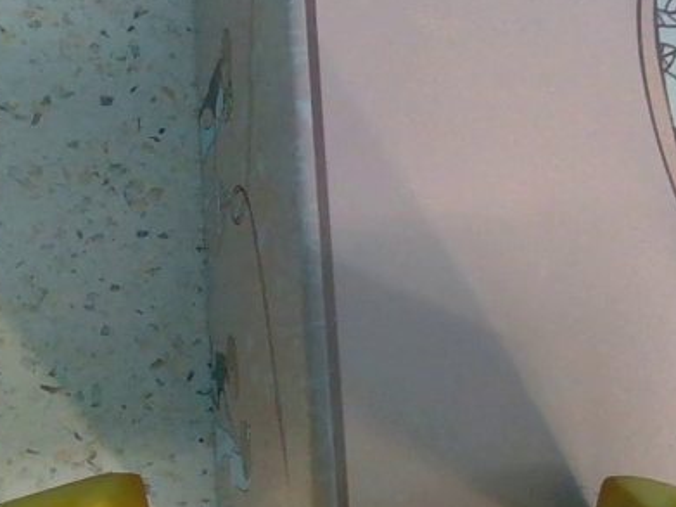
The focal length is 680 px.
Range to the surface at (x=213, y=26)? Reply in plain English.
15.0 centimeters, roughly.

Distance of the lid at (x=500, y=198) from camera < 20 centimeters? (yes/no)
yes

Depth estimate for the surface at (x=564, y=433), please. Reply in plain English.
Looks like 9.4 centimeters.

